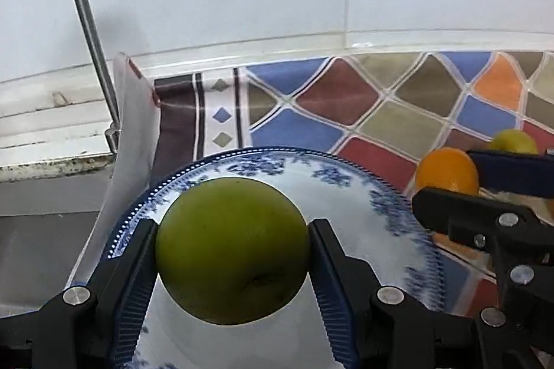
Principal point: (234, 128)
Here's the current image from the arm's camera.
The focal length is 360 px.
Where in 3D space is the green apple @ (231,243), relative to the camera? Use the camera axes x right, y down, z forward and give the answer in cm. [0.0, 3.0, 9.5]
